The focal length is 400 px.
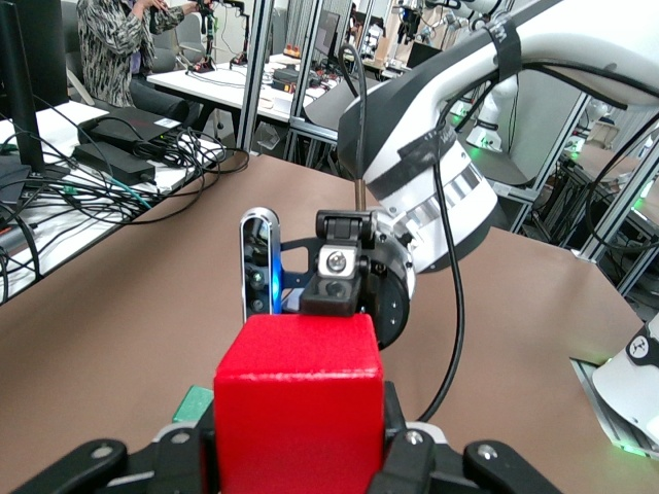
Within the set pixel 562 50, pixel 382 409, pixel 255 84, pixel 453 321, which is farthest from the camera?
pixel 255 84

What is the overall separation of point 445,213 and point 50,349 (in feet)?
1.779

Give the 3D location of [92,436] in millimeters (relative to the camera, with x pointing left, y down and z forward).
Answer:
(275, 212, 452)

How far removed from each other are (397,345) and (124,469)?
649 mm

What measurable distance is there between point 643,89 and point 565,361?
2.010ft

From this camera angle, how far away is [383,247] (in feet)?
1.052

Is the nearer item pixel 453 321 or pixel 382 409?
pixel 382 409

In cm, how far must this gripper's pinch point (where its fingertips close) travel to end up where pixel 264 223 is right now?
10.4

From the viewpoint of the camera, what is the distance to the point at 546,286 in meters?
1.090

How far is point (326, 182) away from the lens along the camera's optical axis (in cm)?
136.2

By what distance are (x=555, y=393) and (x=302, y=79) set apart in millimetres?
1918

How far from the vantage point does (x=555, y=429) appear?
0.639 m

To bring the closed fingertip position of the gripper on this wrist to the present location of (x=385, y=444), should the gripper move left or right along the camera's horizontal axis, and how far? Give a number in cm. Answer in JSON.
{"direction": "right", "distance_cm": 2.6}

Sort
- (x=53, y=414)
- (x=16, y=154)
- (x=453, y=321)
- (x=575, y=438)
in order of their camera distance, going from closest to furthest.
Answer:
(x=53, y=414) < (x=575, y=438) < (x=453, y=321) < (x=16, y=154)

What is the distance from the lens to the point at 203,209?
38.87 inches

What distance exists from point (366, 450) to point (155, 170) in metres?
1.162

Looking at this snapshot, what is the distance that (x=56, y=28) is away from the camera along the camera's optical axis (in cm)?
97.5

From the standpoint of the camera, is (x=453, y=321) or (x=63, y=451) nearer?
(x=63, y=451)

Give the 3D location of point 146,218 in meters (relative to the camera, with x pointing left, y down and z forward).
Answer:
(0.413, -0.073, 0.883)

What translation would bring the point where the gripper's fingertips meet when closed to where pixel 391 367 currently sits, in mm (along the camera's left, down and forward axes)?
(-109, 133, 504)

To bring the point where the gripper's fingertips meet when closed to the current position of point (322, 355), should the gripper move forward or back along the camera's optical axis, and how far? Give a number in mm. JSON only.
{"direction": "back", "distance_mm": 47}

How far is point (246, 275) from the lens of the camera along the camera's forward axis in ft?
0.772

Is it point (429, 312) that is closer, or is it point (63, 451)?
point (63, 451)

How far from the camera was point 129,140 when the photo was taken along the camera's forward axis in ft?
3.668

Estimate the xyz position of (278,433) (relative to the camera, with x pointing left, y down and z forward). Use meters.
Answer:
(0.015, 0.049, 0.107)

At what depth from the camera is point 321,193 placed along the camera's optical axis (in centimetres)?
126.5

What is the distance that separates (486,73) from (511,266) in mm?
887
